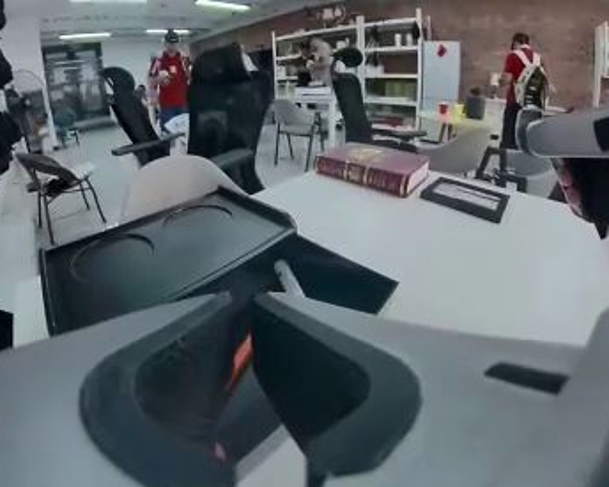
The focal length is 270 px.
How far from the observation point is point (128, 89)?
95.2 centimetres

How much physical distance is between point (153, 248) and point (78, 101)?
5.112 m

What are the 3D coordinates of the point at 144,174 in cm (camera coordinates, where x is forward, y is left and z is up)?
(57.9, 40.3, 16.1)

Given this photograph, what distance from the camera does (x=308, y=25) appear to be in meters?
3.781

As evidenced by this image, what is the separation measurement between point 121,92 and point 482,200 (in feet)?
4.866

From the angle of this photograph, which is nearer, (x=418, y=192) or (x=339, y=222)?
(x=339, y=222)

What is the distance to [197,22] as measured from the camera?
372.5 cm

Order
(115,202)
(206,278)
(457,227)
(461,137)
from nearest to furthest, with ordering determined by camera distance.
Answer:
1. (206,278)
2. (457,227)
3. (461,137)
4. (115,202)

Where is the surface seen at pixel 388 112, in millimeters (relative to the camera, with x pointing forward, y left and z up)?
(4274, -1542, 2153)

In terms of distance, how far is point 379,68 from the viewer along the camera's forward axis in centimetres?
379.0

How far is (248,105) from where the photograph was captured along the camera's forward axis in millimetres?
994

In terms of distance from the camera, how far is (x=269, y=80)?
948mm

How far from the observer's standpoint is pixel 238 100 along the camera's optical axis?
39.20 inches

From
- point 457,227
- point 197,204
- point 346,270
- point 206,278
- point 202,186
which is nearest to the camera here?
point 206,278

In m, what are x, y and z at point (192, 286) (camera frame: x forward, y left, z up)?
(0.210, 0.089, -0.038)

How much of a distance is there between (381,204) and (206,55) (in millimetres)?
1040

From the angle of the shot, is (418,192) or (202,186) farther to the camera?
(202,186)

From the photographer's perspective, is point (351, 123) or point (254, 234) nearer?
point (254, 234)

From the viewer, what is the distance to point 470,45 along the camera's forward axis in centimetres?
324.3

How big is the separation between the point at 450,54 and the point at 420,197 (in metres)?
4.131

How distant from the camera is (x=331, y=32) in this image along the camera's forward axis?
3.760 metres

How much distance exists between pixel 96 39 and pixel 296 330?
18.599 feet

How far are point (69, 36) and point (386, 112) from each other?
5815 millimetres
